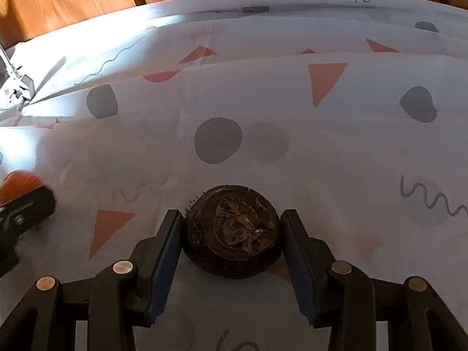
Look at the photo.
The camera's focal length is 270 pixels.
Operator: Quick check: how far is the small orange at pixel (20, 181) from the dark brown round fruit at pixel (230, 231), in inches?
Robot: That's roughly 5.3 in.
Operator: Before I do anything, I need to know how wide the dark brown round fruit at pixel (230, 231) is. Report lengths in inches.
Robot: Just about 1.6 in.
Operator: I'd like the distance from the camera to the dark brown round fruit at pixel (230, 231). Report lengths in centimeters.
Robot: Its depth is about 10.3 cm.
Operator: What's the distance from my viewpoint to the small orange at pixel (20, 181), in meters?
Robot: 0.130 m.
